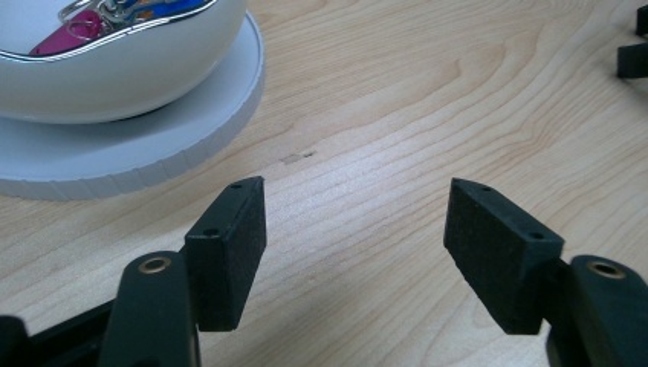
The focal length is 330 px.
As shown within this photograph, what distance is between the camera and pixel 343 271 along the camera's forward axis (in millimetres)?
145

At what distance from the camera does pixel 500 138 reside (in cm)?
20.0

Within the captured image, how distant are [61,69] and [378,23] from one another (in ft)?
0.67

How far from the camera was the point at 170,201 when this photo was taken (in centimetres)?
15.0

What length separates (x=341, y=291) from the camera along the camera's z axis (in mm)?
140

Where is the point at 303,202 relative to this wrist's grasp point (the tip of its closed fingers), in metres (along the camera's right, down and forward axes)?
(-0.020, 0.002, 0.045)

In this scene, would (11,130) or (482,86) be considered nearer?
(11,130)

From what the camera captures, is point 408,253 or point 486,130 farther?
point 486,130

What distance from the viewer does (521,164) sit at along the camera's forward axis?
19.2 centimetres

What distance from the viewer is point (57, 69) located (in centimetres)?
9.6

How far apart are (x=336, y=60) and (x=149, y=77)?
130mm

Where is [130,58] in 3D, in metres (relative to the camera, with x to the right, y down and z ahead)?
(-0.061, -0.039, 0.104)

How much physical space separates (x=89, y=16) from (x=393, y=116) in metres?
0.15

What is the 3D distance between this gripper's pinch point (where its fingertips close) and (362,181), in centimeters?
5.8

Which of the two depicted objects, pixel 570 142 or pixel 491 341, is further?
pixel 570 142

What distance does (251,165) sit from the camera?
0.542ft

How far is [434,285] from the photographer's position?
147 mm

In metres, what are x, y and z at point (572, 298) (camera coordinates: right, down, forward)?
(0.046, 0.021, 0.060)

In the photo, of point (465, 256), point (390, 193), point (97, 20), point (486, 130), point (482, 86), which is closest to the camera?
point (465, 256)

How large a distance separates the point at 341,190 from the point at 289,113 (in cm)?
5.5

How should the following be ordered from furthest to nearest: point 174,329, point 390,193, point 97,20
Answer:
point 390,193 > point 97,20 > point 174,329

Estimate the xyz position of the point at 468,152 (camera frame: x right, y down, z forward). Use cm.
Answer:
(8.3, -1.8, 19.1)

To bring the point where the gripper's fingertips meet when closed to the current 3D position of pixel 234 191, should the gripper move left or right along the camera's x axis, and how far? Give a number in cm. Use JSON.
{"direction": "left", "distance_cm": 3.4}

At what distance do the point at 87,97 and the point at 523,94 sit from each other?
245 millimetres

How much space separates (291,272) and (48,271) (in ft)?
0.31

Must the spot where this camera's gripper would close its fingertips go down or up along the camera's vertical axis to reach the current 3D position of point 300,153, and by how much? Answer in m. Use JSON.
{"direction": "up", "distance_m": 0.023}

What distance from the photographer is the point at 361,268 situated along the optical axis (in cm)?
14.7
